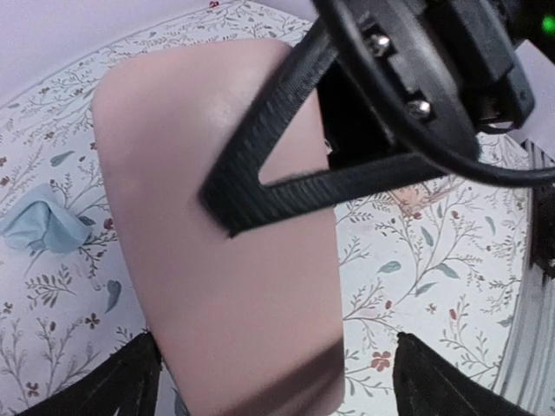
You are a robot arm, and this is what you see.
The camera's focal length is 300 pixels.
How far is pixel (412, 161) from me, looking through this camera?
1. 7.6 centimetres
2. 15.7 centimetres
1.
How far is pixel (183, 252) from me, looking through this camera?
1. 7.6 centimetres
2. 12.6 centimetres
1.
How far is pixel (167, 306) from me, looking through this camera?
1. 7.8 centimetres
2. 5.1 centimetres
1.
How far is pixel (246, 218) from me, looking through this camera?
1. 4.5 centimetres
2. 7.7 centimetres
2.
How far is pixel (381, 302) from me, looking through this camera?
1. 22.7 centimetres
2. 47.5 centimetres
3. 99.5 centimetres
1.
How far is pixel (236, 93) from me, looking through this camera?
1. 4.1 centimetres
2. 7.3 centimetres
2.
